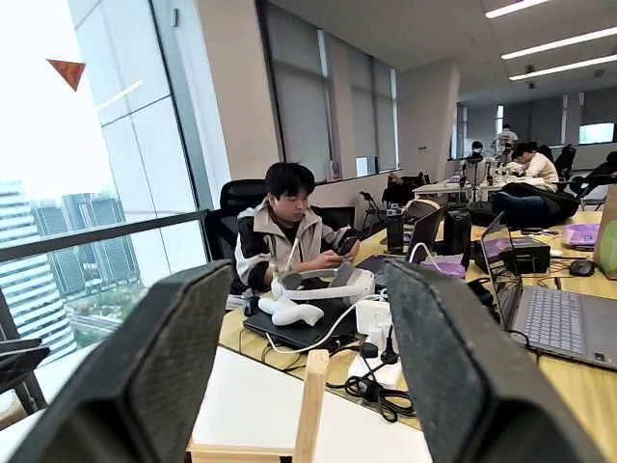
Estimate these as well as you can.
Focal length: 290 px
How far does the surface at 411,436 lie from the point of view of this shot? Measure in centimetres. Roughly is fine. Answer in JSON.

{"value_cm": 44}

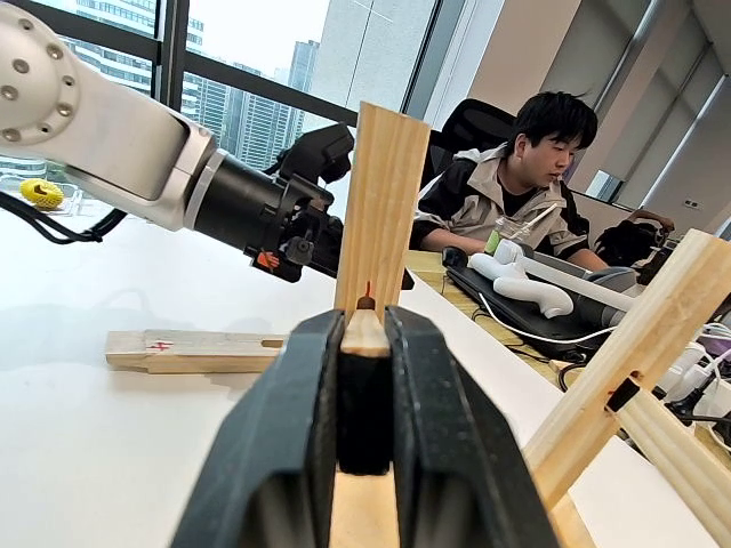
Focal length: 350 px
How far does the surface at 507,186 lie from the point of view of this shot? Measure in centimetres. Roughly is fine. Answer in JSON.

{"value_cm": 113}

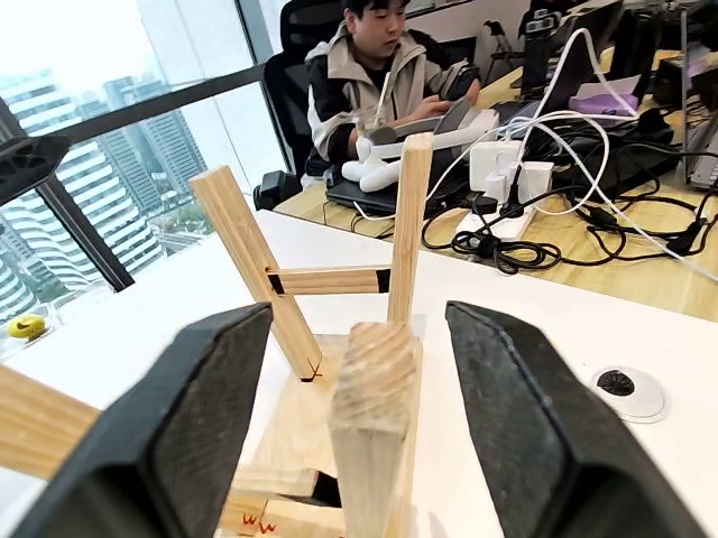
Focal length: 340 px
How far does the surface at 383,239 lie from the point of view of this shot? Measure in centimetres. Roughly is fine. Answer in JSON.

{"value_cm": 62}

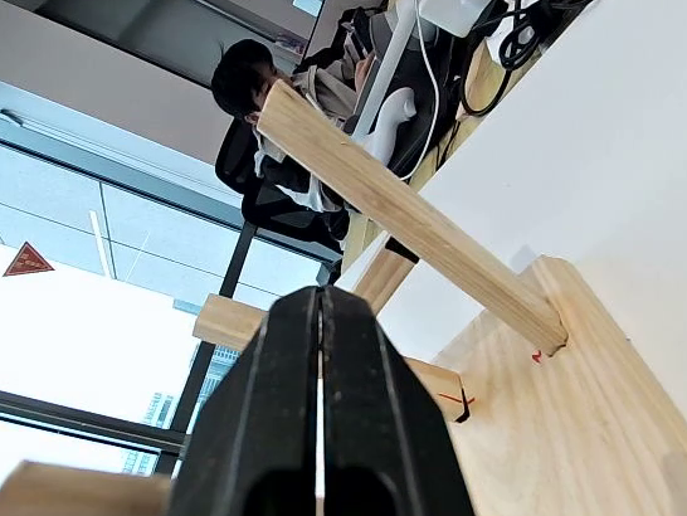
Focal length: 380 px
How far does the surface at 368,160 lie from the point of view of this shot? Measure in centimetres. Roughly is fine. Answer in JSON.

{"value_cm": 18}

